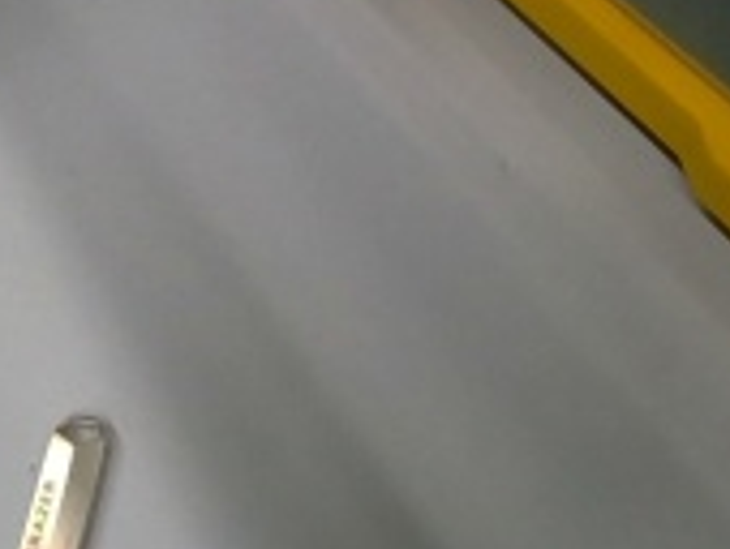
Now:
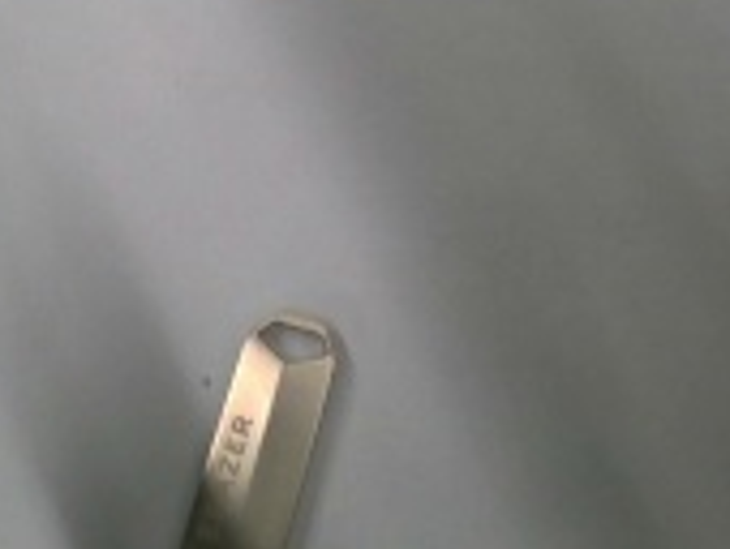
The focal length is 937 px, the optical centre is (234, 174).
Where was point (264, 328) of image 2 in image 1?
[63, 426]
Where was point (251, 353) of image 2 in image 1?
[55, 442]
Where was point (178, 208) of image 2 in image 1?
[10, 361]
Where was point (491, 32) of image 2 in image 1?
[201, 230]
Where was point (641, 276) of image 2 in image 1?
[292, 367]
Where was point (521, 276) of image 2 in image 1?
[220, 376]
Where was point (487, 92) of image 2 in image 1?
[198, 267]
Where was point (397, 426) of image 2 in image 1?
[146, 477]
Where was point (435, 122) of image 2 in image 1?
[167, 289]
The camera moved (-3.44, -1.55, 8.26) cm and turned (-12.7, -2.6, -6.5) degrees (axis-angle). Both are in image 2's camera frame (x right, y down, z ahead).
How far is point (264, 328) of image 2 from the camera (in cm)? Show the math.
Match in image 1: (63, 426)
Lens distortion: small
With the camera's turn undone = (63, 426) rotated by (12.7, 2.6, 6.5) degrees = (97, 194)
Parallax in x = 97 − 264 = -167 px
Pixels from centre = 97 − 234 = -137 px
Depth = (focal length × move right − pixels from centre × move ahead) ÷ parallax = (937 × (-3.44) − (-137) × 8.26) ÷ (-167) = (-3223.28 − (-1131.62)) ÷ (-167) = -2091.66 ÷ (-167) = 12.5 cm
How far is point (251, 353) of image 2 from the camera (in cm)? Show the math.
Match in image 1: (55, 442)
Lens distortion: small
With the camera's turn undone = (55, 442) rotated by (12.7, 2.6, 6.5) degrees = (88, 208)
Parallax in x = 88 − 251 = -163 px
Pixels from centre = 88 − 234 = -146 px
Depth = (focal length × move right − pixels from centre × move ahead) ÷ parallax = (937 × (-3.44) − (-146) × 8.26) ÷ (-163) = (-3223.28 − (-1205.96)) ÷ (-163) = -2017.32 ÷ (-163) = 12.4 cm
